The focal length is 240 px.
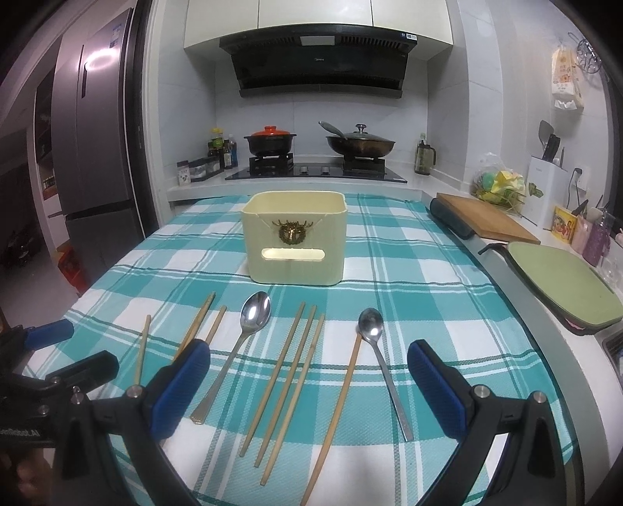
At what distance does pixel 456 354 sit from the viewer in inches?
9.89

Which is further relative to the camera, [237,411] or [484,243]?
[484,243]

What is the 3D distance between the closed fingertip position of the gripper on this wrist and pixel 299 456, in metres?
0.14

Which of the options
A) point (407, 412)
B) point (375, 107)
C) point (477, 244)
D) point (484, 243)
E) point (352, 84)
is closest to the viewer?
point (407, 412)

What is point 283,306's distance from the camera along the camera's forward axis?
34.8 cm

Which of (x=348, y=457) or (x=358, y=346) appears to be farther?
(x=358, y=346)

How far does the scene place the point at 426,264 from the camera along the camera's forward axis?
43.8 cm

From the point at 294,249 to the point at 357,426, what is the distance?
0.26 m

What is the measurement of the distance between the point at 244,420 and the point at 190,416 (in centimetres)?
5.8

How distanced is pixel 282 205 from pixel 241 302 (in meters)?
0.20

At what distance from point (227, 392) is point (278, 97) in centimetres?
141.5

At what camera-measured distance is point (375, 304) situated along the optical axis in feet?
1.14

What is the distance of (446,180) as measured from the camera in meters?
0.93

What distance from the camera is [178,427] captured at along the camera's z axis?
0.18 meters

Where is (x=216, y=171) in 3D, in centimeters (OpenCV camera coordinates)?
(-46.7, -50.2, 109.0)

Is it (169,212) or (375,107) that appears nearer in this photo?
(169,212)

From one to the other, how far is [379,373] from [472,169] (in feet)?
3.14

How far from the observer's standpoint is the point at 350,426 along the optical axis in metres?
0.19

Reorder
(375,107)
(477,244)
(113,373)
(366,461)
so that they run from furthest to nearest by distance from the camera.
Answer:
1. (375,107)
2. (477,244)
3. (366,461)
4. (113,373)

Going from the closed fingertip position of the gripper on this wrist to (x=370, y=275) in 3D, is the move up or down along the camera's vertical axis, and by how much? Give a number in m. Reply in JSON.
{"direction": "up", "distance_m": 0.026}

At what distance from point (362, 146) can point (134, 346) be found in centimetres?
100.0

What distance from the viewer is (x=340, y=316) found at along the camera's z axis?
328 mm

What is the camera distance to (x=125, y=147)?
2.279 ft

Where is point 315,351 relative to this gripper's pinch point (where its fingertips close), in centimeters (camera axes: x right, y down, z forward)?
(0.9, 6.2, 14.8)

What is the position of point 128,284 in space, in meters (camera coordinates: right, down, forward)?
(-0.365, 0.031, 0.389)

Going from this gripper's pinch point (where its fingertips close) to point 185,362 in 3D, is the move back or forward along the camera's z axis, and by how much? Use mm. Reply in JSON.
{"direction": "back", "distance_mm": 43}

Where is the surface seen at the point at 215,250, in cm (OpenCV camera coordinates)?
(-20.2, -4.3, 50.1)
